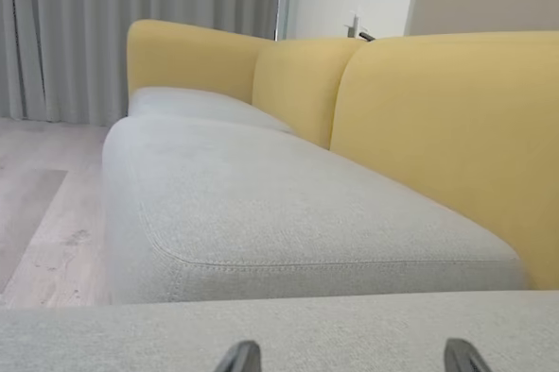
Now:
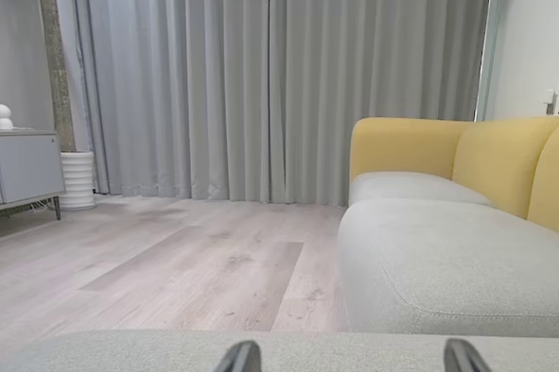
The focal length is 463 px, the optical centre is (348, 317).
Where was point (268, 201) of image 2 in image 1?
[21, 117]
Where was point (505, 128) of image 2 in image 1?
[305, 49]
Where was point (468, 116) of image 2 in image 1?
[268, 32]
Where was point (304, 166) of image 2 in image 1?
[69, 76]
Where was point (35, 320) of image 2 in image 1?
out of view
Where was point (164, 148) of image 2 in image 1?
out of view
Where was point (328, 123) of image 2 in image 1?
[98, 22]
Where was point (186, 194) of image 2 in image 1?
out of view
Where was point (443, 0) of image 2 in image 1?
out of view
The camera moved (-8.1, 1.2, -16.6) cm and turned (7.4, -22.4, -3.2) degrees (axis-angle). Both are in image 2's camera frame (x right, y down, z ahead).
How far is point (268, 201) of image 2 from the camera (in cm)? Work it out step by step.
In image 1: (21, 117)
Lens distortion: too large to triangulate
Estimated depth ~ 358.0 cm
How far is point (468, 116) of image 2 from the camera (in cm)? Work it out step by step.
In image 1: (268, 32)
Lens distortion: small
With the camera's turn undone = (268, 32) rotated by (-7.4, 22.4, 3.2) degrees = (465, 107)
Disparity in y = 107 - 116 = -9 px, too small to triangulate
Estimated depth ~ 339.3 cm
